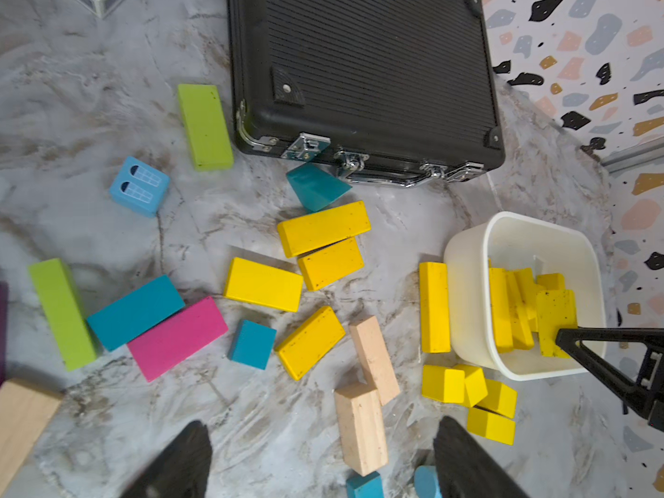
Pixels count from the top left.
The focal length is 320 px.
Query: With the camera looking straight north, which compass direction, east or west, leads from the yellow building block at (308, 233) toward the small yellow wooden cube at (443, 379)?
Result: East
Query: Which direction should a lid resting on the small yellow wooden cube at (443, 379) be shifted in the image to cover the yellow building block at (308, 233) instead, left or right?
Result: Left
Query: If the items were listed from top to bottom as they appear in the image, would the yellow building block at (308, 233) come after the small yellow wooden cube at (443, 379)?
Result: No
